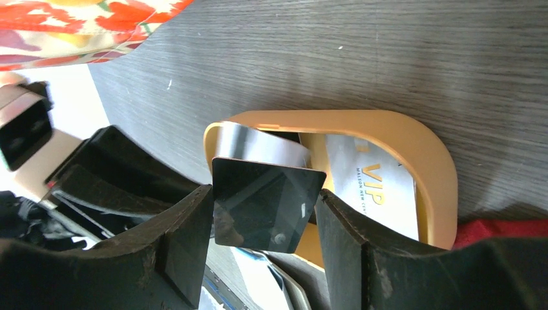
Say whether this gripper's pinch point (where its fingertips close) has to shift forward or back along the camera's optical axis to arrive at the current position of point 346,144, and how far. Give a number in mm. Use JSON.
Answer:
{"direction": "forward", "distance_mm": 20}

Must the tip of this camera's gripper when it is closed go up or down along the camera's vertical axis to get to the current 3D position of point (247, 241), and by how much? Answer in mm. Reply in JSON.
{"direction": "down", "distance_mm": 30}

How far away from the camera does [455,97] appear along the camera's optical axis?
0.129 m

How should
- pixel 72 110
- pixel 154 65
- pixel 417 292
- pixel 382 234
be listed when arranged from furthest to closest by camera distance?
pixel 72 110, pixel 154 65, pixel 382 234, pixel 417 292

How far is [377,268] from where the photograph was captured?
0.065 metres

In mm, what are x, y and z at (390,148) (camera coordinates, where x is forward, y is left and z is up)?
(116, -50, 4)

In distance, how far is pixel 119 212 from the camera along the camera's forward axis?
195 mm

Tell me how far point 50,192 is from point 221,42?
17.2 centimetres

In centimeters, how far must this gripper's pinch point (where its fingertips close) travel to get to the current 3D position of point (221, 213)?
2.6

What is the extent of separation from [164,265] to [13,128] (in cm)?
17.0

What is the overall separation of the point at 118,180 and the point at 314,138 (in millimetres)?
154

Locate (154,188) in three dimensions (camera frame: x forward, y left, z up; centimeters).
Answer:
(22.5, 9.4, -2.4)

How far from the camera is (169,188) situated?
22.6cm

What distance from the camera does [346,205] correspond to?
0.113 metres

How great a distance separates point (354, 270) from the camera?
81mm

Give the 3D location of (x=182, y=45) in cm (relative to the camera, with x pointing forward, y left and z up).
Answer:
(29.1, 9.2, 11.8)

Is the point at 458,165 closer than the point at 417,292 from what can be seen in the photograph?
No

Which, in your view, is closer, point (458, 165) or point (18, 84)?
point (458, 165)

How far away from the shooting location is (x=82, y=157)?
20.3cm

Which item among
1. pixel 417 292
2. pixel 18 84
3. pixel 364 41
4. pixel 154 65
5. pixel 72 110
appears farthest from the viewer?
pixel 72 110

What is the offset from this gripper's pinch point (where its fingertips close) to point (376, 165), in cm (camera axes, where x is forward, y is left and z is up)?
(1.0, -6.3, 1.4)

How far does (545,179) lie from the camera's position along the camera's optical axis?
11.6cm

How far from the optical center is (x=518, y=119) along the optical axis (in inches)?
4.53

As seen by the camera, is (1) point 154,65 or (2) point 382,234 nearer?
(2) point 382,234

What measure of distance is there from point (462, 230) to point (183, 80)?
295mm

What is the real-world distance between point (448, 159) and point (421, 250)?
86mm

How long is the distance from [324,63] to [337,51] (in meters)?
0.012
